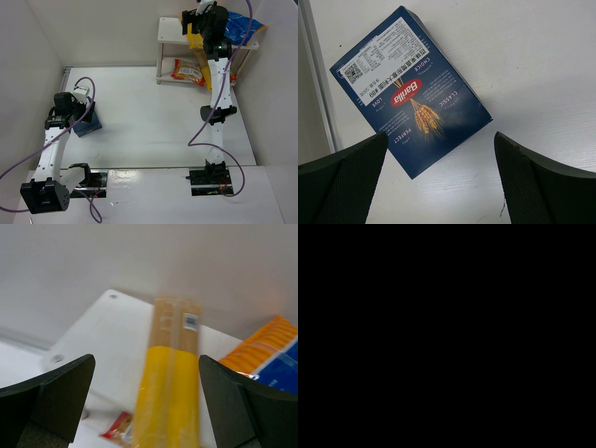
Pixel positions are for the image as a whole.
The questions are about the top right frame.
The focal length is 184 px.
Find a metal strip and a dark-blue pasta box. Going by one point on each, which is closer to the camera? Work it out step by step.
Metal strip: pixel (319, 93), depth ≈ 36.0 cm
Dark-blue pasta box: pixel (412, 93), depth ≈ 24.1 cm
Comparison: 24.1 < 36.0
Closer to the camera: dark-blue pasta box
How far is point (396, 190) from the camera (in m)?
0.332
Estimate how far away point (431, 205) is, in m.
0.325
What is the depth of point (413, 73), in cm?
24.1
